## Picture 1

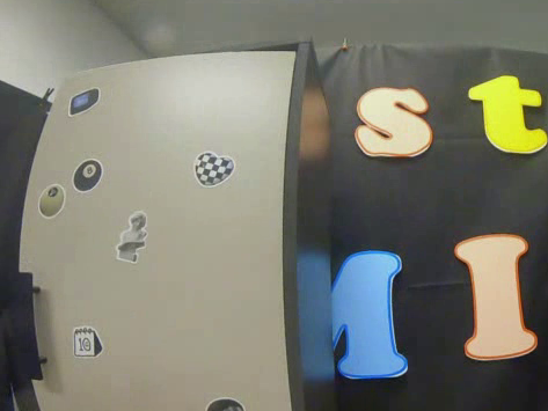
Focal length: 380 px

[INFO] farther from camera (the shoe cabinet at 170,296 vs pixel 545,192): Pixel 545,192
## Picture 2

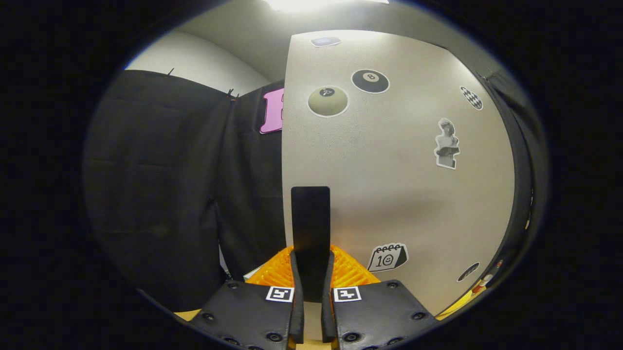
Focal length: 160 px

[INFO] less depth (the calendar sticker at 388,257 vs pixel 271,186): The calendar sticker at 388,257
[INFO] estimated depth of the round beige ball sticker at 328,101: 15 cm
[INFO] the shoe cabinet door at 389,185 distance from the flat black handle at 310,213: 8 cm
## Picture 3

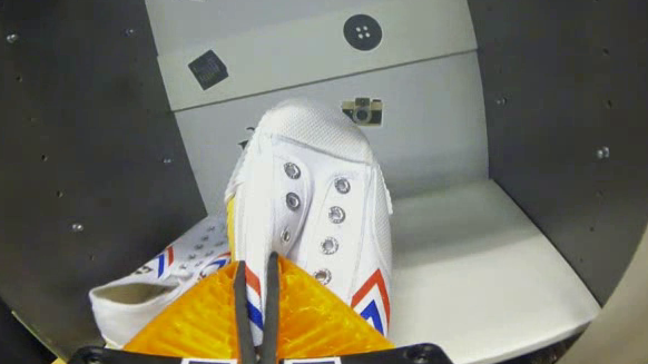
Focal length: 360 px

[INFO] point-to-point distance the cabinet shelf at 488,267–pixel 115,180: 29 cm
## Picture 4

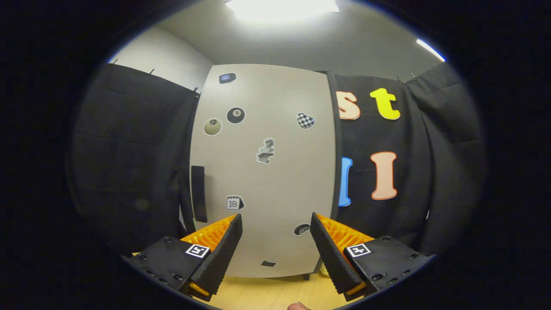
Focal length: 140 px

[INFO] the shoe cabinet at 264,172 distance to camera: 32 cm
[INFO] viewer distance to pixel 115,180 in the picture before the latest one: 25 cm
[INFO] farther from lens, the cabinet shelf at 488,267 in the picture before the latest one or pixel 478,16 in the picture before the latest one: Pixel 478,16 in the picture before the latest one
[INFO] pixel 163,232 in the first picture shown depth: 43 cm
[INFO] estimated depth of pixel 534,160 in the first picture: 67 cm
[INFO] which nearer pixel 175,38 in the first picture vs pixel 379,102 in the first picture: Pixel 379,102 in the first picture
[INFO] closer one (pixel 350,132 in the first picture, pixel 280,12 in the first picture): Pixel 350,132 in the first picture
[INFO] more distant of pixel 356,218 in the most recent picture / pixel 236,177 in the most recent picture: Pixel 356,218 in the most recent picture
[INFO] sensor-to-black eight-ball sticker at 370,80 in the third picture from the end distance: 15 cm
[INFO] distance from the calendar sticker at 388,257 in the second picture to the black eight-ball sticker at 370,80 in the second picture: 23 cm
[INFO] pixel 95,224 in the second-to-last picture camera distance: 22 cm
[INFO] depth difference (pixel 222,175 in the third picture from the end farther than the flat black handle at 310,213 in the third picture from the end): 68 cm
